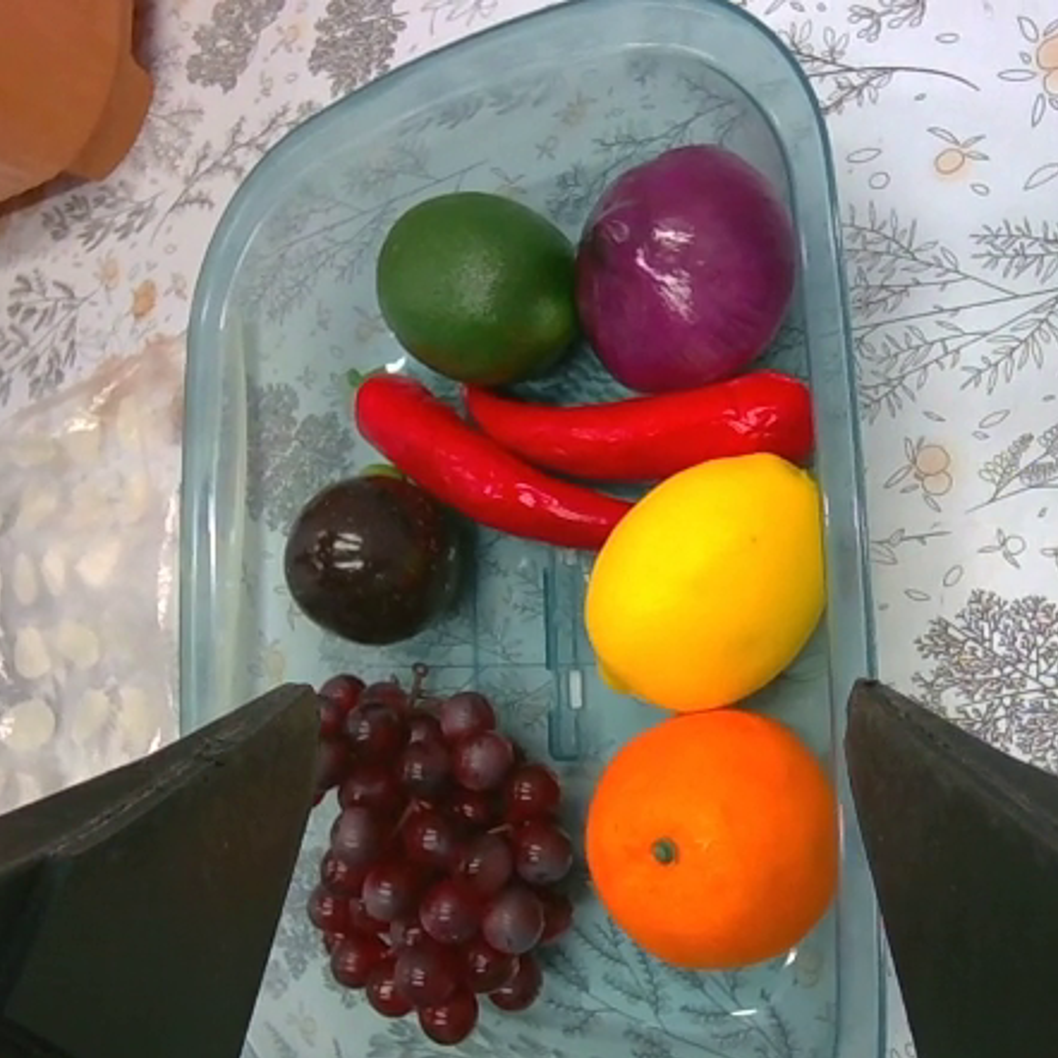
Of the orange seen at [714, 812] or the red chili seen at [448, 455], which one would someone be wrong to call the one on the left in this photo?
the orange
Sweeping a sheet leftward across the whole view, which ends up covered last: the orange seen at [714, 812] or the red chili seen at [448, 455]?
the red chili
